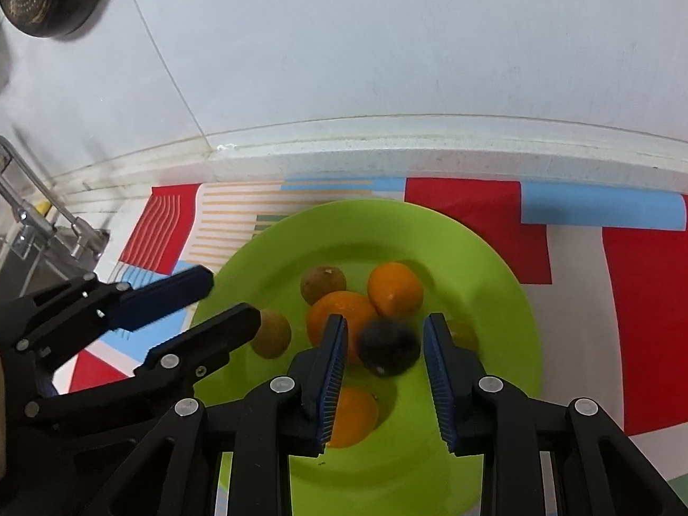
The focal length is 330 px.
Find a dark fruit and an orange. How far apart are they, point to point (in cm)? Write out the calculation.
Dark fruit: at (320, 281), depth ≈ 18.7 cm
Orange: at (396, 293), depth ≈ 17.4 cm
Difference across the image ≈ 4.4 cm
Depth difference = 18.7 - 17.4 = 1.3 cm
Distance = √(difference across the image² + depth difference²) = √(4.4² + 1.3²) = 4.6 cm
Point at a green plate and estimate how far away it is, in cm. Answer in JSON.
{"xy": [396, 486], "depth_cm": 12.8}
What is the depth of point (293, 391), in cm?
7.3
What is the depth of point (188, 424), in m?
0.06
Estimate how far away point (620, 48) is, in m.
0.14
